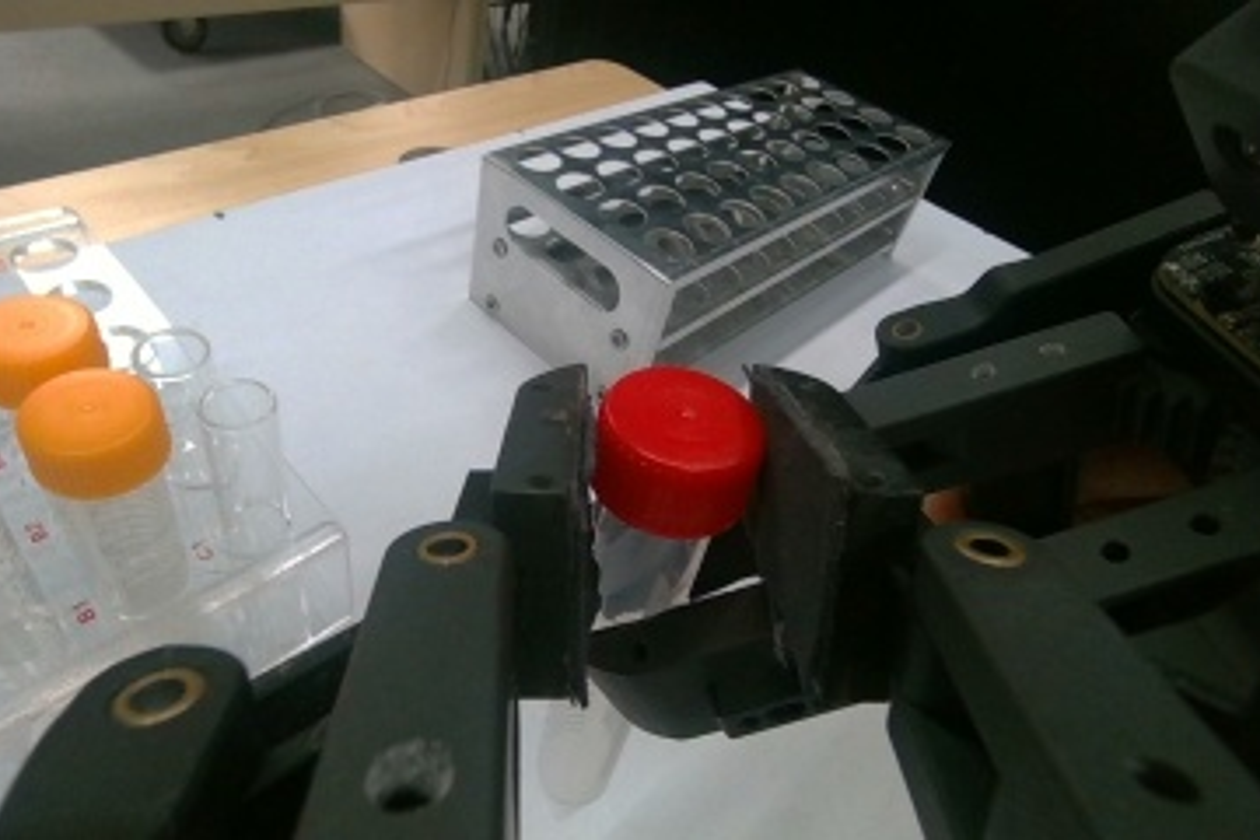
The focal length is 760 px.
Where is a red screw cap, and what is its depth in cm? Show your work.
Location: (680, 439)
Edge pixels: (601, 431), (753, 475)
Span in pixels = √((753 - 601)² + (475 - 431)²) = 158 px
Actual span ≈ 1.9 cm
Depth = focal length × actual span / span in pixels = 760 × 1.9 / 158 = 9.1 cm
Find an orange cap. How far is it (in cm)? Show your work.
Location: (89, 425)
Edge pixels: (77, 371), (108, 496)
Span in pixels = √((108 - 77)² + (496 - 371)²) = 129 px
Actual span ≈ 2.2 cm
Depth = focal length × actual span / span in pixels = 760 × 2.2 / 129 = 13.0 cm
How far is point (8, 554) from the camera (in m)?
0.152
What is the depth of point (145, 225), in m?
0.386
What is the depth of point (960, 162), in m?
1.030
